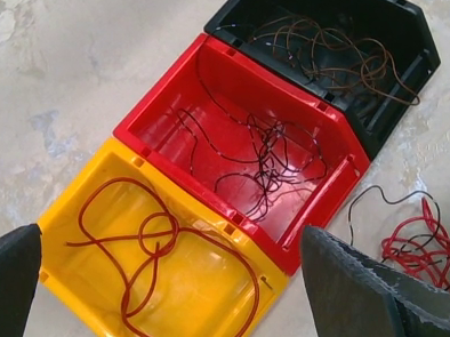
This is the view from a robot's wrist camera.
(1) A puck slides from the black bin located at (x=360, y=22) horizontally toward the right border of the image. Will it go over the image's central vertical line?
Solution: no
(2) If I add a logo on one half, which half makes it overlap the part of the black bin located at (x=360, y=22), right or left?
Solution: right
